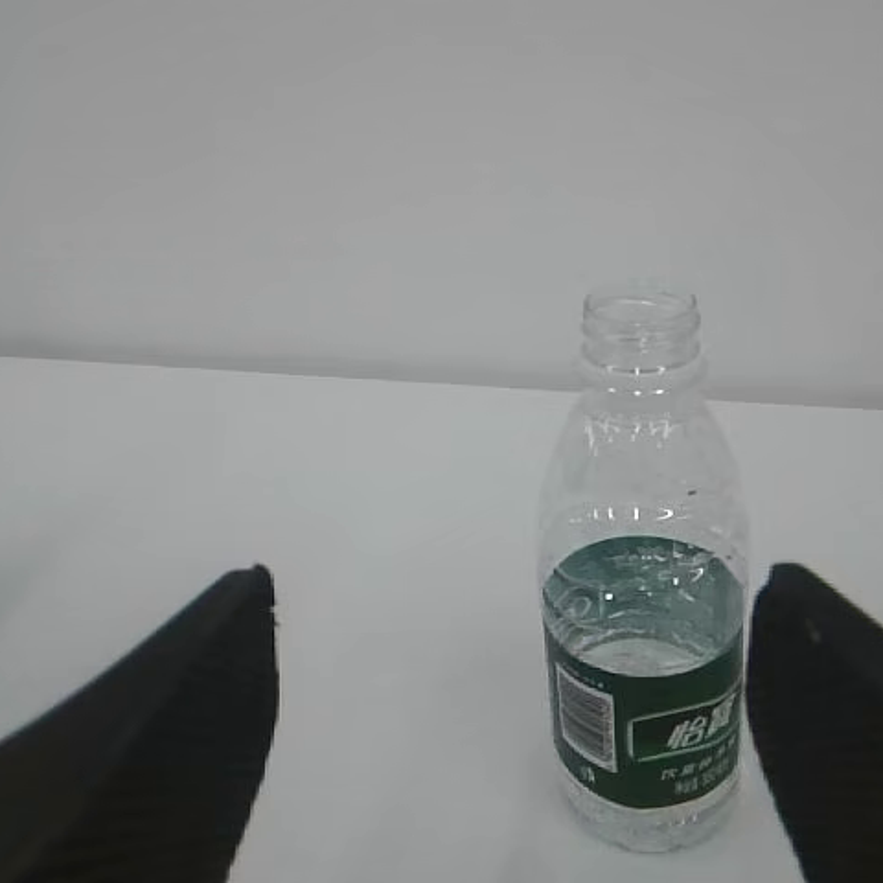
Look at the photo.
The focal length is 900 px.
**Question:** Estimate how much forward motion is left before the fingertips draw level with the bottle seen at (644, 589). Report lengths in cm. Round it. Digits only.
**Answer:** 10

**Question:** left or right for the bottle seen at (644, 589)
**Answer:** right

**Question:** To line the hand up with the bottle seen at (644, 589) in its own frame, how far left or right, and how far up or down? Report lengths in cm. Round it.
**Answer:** right 4 and down 7

